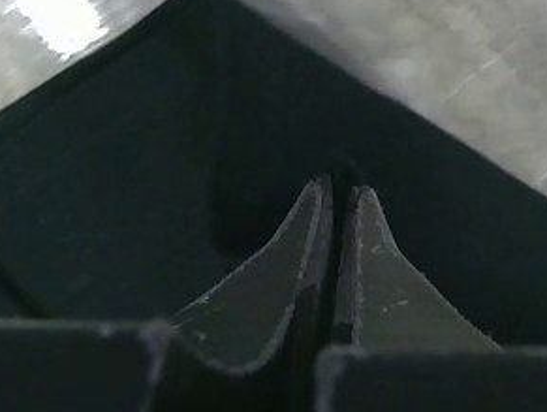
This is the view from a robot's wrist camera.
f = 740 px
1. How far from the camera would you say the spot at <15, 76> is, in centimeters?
20.6 cm
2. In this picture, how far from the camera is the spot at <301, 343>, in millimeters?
78 mm
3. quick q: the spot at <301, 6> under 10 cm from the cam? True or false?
false
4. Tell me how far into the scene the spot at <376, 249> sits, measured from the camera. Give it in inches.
4.2 in
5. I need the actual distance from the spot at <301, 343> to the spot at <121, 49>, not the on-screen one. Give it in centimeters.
14.4 cm
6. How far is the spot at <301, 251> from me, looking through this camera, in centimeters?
10.7 cm
